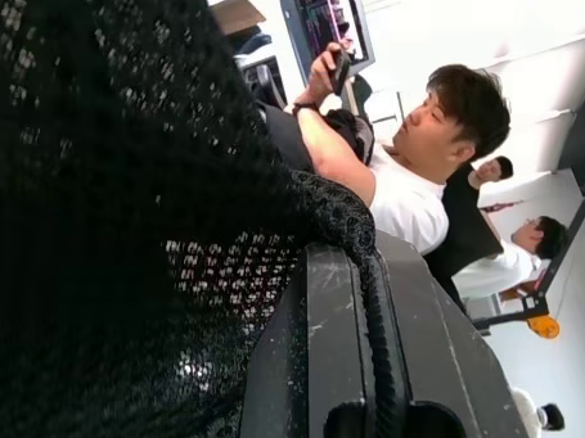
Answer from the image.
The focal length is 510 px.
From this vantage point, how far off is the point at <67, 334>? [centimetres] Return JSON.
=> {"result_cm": 8.9}
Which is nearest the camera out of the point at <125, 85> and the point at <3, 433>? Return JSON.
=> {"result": "point at <125, 85>"}
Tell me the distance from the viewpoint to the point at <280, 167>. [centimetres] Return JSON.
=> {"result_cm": 8.4}
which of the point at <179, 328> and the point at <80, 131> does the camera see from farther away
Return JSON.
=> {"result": "point at <179, 328>"}
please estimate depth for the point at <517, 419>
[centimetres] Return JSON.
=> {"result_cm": 5.5}
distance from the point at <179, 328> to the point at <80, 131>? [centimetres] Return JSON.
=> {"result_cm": 4.5}
